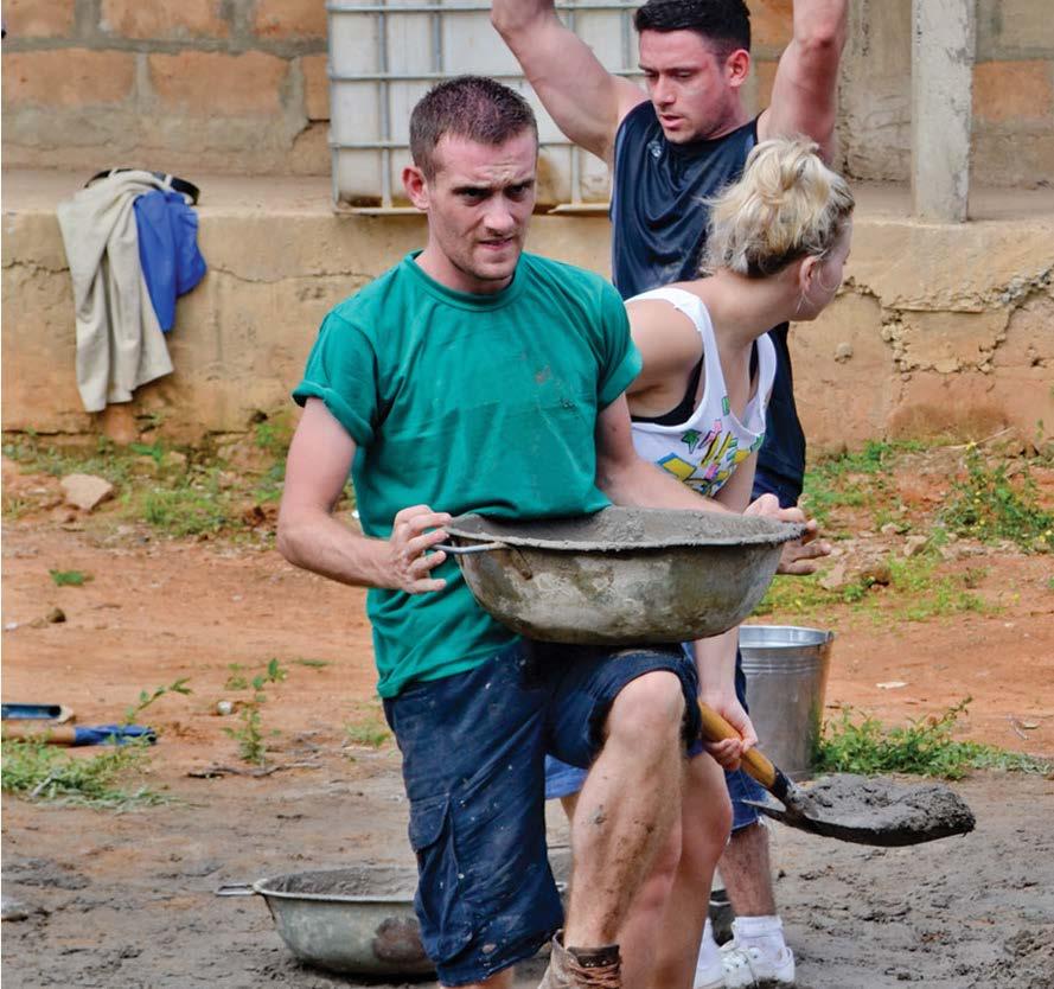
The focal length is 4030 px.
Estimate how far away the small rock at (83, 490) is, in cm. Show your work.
Edge pixels: (61, 490), (114, 490)
Real span ≈ 25.3 cm
Apparent span = 114 - 61 = 53 px
Depth = focal length · real span / apparent span = 4030 · 25.3 / 53 = 1923.8 cm
